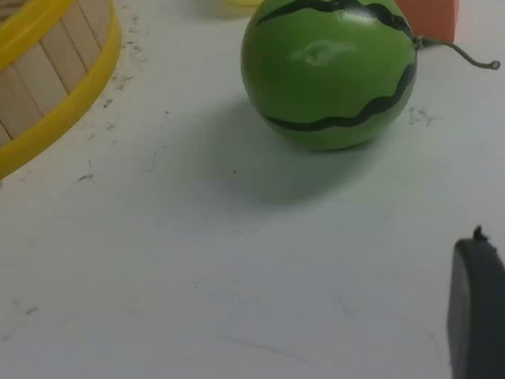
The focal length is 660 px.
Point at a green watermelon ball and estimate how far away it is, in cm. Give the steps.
Pixel: (327, 44)
Endpoints: (265, 119), (393, 0)
Apparent size = sqrt((393 - 265)^2 + (119 - 0)^2) = 175 px
Actual size: about 7.1 cm
Depth = focal length * actual size / apparent size = 660 * 7.1 / 175 = 26.8 cm
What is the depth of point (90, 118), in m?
0.352
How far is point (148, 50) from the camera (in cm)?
38.7
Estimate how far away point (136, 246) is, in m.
0.284
